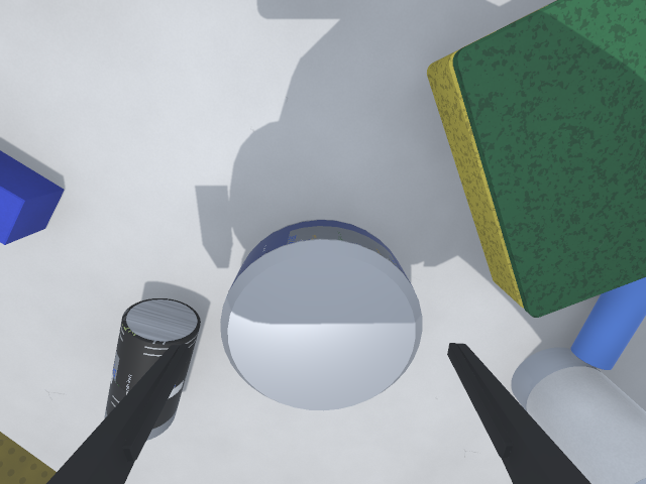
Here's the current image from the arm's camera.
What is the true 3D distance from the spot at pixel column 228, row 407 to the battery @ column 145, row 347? Somewhere around 7.9 centimetres.
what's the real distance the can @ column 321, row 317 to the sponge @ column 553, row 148 The distance is about 10.2 centimetres.
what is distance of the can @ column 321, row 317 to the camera It's about 13.0 centimetres away.
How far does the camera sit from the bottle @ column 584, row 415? Around 14.6 centimetres.
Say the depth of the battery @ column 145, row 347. 13.6 centimetres or so.
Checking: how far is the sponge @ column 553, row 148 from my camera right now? I'd say 11.1 centimetres.
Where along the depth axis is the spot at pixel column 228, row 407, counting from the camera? That's 19.2 centimetres.
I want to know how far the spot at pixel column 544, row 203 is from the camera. It's roughly 11.7 centimetres from the lens.
